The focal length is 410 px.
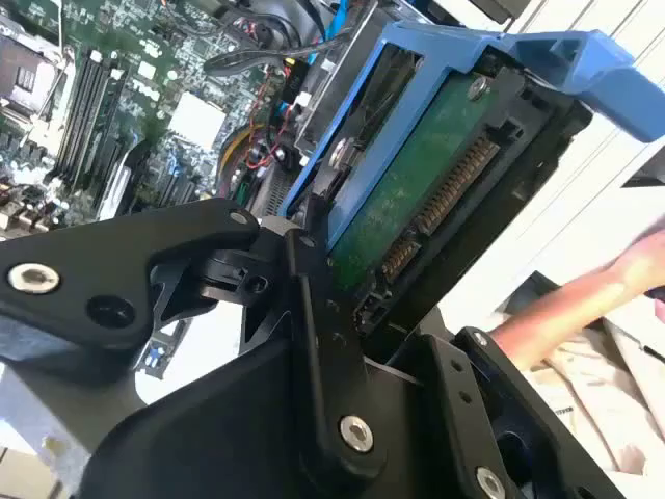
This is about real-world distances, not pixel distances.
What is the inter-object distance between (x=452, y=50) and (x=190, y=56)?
34.1 cm

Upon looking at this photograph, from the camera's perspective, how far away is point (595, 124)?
0.438 m

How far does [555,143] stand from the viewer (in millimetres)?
89

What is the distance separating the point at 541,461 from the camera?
0.300 ft

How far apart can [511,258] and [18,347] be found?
1.780 feet

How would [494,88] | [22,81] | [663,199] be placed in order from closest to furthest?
[494,88] → [22,81] → [663,199]

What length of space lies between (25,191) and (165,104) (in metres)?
0.193

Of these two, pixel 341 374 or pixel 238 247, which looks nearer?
pixel 341 374

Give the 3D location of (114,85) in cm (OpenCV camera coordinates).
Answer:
(-20.2, -15.2, 38.1)

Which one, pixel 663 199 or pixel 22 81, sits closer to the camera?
pixel 22 81

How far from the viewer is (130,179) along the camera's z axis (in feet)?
1.249

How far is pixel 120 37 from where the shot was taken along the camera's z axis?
374mm

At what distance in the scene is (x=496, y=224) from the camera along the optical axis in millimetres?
99

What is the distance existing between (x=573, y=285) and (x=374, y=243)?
67.1 centimetres

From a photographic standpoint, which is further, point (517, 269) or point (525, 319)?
point (525, 319)

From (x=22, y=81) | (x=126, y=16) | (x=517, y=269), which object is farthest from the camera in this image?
(x=517, y=269)

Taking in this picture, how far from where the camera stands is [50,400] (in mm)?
62

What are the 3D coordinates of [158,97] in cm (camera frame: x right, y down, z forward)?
(-16.9, -14.8, 40.1)

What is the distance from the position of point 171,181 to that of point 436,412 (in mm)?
422

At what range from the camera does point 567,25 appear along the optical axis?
0.390 m

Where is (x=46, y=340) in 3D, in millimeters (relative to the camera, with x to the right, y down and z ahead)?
(-43, 14, 61)

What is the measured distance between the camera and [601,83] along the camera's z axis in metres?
0.077

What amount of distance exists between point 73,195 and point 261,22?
10.68 inches
